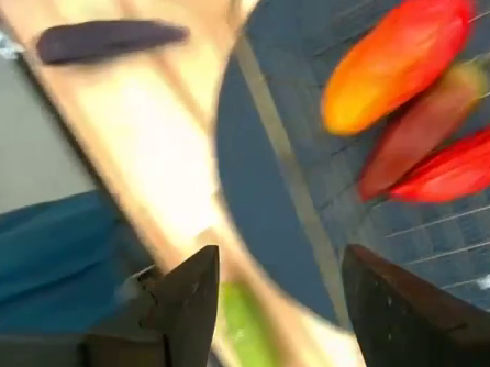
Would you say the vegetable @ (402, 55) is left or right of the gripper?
right

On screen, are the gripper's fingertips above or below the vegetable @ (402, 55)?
below

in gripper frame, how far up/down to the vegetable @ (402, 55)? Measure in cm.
up 6.4 cm

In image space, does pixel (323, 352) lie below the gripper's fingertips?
yes

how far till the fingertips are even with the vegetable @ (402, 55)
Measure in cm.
16.5 cm

